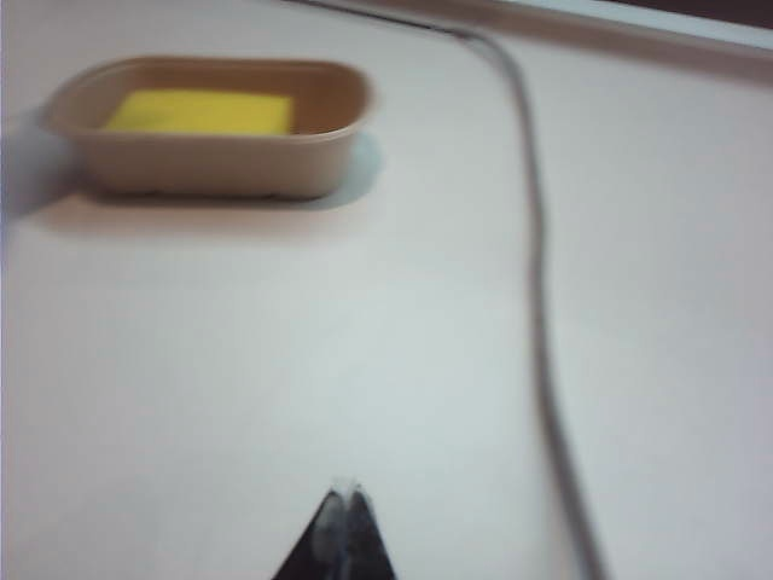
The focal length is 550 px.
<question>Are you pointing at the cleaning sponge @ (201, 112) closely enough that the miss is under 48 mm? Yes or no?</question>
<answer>No.</answer>
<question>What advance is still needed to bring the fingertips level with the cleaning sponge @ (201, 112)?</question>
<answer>29.3 cm.</answer>
